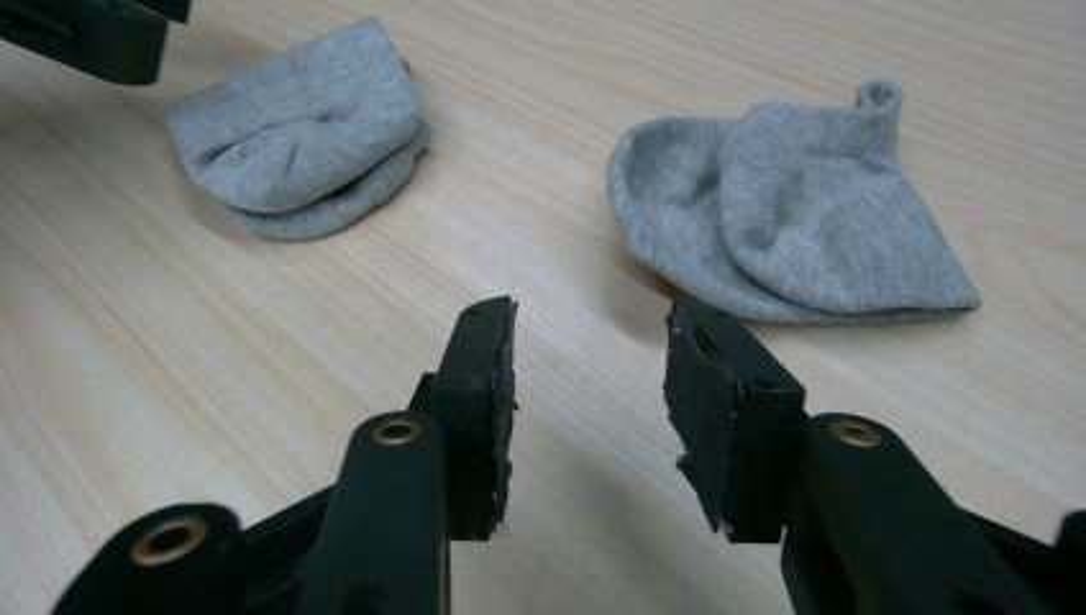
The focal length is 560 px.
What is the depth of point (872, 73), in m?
0.206
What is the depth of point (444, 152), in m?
0.193
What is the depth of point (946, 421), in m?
0.134
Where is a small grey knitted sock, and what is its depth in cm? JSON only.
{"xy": [288, 131], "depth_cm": 17.3}
